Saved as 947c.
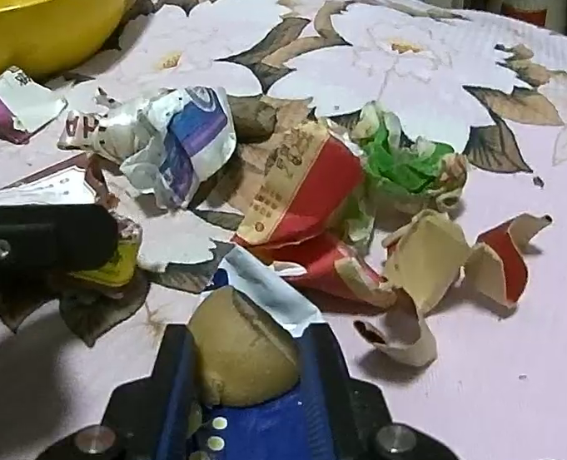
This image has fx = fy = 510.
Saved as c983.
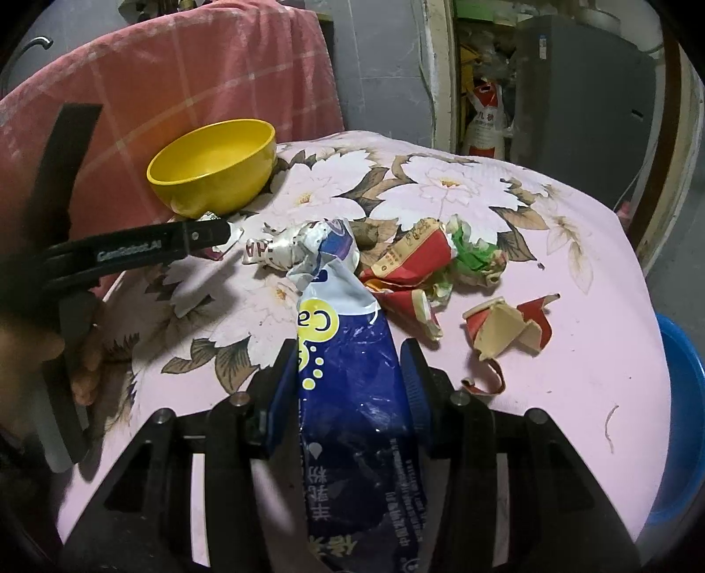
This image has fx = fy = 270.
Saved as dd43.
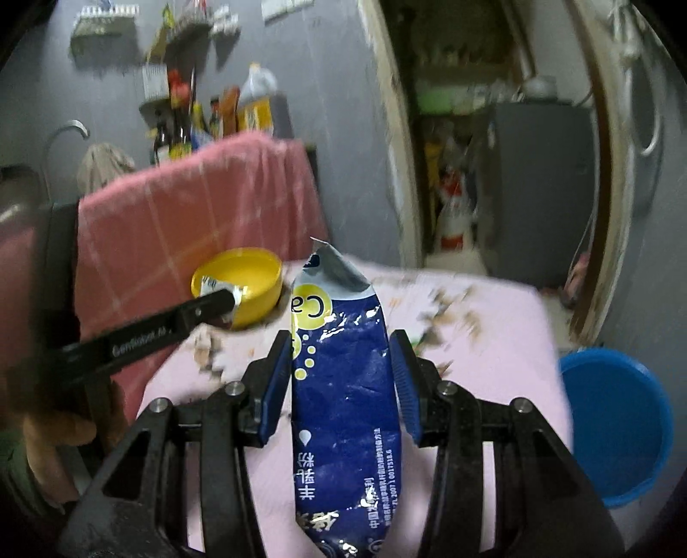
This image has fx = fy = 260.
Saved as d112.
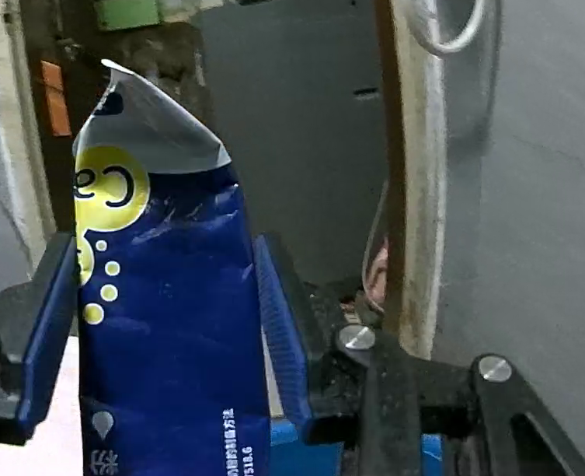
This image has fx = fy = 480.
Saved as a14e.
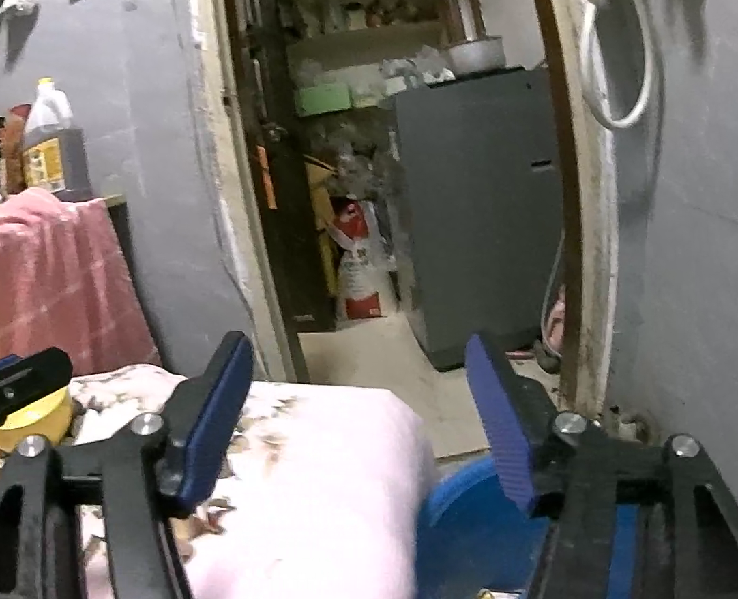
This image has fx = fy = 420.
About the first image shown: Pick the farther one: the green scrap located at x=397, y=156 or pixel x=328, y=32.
Pixel x=328, y=32.
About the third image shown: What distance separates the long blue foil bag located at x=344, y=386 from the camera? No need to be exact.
About 0.10 m.
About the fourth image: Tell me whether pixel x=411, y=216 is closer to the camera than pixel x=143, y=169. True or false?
False.
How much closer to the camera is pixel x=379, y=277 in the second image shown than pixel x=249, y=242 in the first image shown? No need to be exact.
0.03 m.
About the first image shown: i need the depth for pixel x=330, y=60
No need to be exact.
About 0.23 m.
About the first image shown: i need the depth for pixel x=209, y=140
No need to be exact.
About 0.18 m.
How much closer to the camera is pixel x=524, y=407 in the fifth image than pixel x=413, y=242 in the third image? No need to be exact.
0.65 m.
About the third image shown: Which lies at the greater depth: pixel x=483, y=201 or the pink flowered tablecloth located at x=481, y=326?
Pixel x=483, y=201.
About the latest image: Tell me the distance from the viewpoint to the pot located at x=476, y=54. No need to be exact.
About 1.08 m.
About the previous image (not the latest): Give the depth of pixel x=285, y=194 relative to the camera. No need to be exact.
About 1.20 m.
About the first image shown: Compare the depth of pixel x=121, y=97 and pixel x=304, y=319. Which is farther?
Pixel x=121, y=97.
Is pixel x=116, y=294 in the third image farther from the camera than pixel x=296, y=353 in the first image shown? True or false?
True.
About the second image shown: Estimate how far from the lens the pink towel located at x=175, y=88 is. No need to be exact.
About 0.20 m.
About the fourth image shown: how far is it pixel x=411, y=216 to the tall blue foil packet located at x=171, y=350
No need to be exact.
About 0.86 m.
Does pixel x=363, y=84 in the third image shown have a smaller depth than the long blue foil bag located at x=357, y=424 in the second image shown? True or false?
False.
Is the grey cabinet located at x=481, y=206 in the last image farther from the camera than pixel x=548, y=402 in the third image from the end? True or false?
True.
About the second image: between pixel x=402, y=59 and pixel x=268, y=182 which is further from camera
Pixel x=402, y=59.
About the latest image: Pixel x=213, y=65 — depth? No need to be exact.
About 0.64 m.
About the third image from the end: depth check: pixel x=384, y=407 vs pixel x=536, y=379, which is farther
Pixel x=536, y=379.
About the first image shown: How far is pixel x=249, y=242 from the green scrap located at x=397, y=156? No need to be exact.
About 0.05 m.
